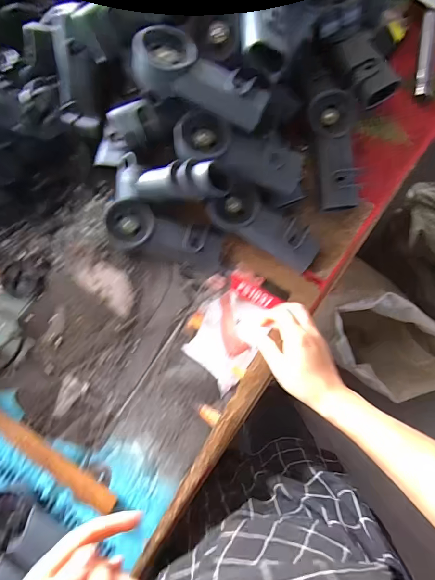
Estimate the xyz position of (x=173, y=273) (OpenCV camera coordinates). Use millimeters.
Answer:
(-65, -24, 514)

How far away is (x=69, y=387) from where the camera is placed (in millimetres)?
491

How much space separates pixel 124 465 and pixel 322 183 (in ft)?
1.569

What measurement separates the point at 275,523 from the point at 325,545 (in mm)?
56

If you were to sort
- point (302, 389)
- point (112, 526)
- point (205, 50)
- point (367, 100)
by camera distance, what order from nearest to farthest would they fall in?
point (112, 526)
point (302, 389)
point (205, 50)
point (367, 100)

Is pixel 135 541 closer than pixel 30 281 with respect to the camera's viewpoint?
Yes

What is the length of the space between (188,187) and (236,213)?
0.279 feet

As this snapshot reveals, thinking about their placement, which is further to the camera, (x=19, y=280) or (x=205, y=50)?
(x=19, y=280)

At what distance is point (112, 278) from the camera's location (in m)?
0.514

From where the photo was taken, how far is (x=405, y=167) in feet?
1.735

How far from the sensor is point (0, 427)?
47.8cm

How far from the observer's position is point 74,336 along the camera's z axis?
0.501 meters

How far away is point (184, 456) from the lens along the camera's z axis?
468mm

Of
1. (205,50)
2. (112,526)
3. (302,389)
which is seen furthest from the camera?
(205,50)

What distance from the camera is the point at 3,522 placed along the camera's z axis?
0.444 m

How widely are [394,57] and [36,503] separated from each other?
0.829 metres

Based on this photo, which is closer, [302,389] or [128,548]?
[302,389]

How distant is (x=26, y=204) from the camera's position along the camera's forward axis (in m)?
0.506

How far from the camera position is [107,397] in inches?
19.31

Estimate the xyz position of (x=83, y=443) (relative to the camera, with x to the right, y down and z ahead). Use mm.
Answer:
(-187, 214, 481)

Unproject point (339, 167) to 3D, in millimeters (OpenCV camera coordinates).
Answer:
(172, -173, 488)

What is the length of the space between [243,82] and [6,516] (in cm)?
61.8

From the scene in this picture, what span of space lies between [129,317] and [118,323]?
0.059ft
